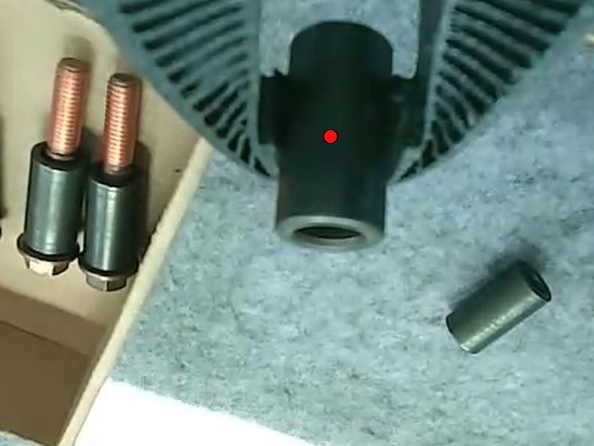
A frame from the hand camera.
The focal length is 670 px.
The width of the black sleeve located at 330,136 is 0.9 in.
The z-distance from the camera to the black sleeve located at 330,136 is 4.4 in.
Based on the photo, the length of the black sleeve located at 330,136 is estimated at 1.6 in.
